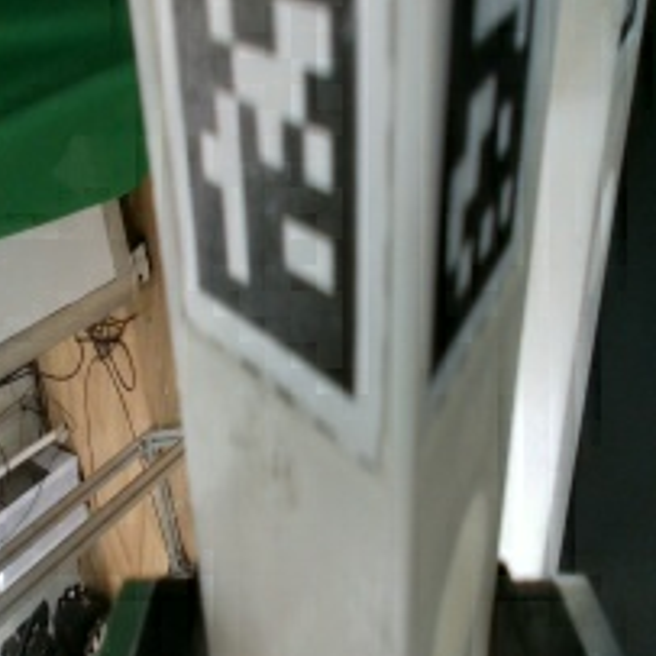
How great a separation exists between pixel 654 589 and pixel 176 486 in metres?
2.65

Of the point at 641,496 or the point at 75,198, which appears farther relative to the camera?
the point at 75,198

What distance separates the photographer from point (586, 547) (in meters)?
0.15

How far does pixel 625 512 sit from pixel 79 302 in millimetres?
2351

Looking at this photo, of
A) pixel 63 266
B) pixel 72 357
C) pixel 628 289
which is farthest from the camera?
pixel 72 357

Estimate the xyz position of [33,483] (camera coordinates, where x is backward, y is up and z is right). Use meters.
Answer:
(-3.672, -0.631, -2.124)

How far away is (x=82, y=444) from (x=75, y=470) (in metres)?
0.27

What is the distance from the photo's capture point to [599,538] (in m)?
0.14

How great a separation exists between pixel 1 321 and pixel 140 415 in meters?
0.79

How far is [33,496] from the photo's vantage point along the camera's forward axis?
357.9 cm

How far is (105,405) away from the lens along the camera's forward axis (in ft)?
9.80

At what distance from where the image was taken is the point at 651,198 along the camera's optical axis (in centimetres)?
12.0

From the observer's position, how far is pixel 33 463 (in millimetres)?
3817

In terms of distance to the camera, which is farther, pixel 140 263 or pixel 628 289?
pixel 140 263

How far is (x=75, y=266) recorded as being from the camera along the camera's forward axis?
2.16m

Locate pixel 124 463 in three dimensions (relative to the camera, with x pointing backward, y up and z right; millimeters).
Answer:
(-2752, -413, -1101)

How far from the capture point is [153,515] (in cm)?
277.8

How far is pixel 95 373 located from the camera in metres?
3.00

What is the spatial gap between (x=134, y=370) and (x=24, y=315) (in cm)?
63.9

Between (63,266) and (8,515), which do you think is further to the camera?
(8,515)

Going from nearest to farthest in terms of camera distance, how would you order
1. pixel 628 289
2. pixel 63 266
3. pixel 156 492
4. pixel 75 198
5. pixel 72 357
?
pixel 628 289 < pixel 75 198 < pixel 63 266 < pixel 156 492 < pixel 72 357

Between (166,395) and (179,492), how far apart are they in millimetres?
331

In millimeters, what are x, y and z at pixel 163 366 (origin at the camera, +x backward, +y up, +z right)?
(-2404, -103, -779)
